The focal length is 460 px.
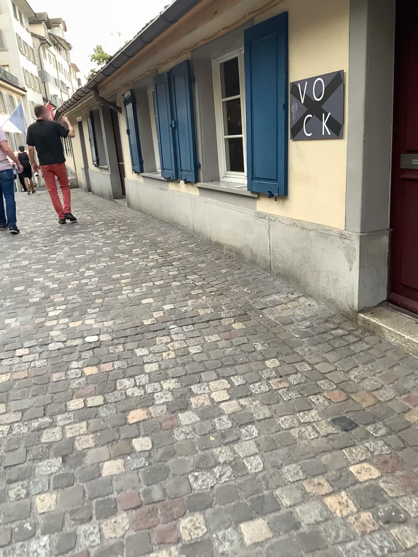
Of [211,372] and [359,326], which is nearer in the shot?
[211,372]

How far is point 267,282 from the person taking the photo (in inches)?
150

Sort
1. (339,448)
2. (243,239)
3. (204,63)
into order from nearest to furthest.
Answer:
(339,448)
(243,239)
(204,63)

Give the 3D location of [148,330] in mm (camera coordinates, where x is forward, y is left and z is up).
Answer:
(3109, 413, -360)

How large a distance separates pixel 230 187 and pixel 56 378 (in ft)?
8.36

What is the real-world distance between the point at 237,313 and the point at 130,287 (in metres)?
1.12

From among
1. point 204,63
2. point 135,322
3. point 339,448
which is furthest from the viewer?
point 204,63

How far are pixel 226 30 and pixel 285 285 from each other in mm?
2218

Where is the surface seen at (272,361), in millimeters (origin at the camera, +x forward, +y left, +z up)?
(2662, -357, -483)

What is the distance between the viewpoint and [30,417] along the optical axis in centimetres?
227

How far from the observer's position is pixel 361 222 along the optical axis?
2848mm

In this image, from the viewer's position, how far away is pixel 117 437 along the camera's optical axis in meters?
2.12

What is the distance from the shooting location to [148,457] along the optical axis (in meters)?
1.99

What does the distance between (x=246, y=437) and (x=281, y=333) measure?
101 cm

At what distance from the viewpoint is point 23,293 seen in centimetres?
402

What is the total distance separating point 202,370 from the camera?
2617 millimetres

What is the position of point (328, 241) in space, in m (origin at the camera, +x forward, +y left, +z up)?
(3.14, -0.80, 0.24)

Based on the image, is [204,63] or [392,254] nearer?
[392,254]

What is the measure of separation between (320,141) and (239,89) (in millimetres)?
1240

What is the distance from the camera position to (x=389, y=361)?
101 inches

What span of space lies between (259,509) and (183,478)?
13.1 inches

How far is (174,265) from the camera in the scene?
4.47 metres

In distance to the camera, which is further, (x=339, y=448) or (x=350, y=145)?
(x=350, y=145)
